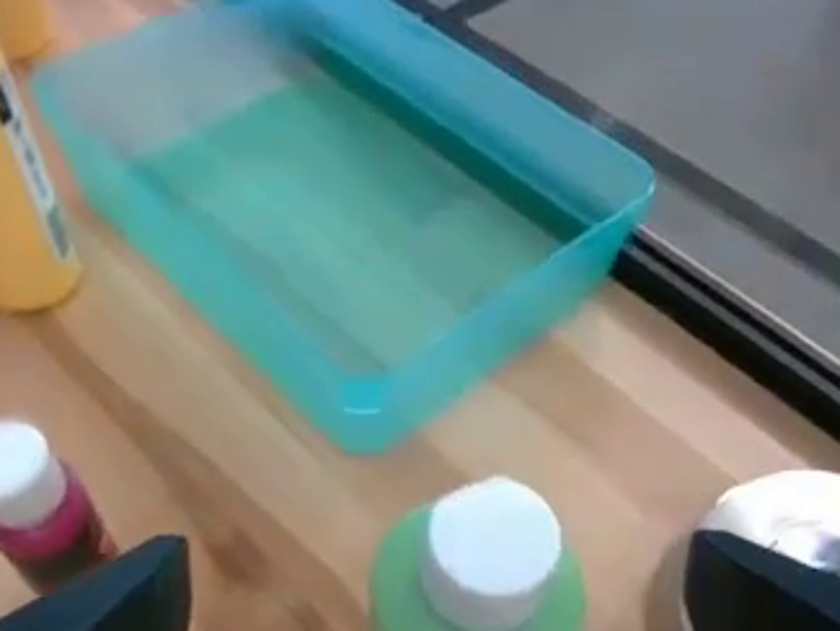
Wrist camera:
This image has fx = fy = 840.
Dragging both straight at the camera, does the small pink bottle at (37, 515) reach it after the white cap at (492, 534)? yes
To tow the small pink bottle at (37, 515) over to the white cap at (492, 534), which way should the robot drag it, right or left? right
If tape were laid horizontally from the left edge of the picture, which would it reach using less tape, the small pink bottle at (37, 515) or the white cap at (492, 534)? the small pink bottle
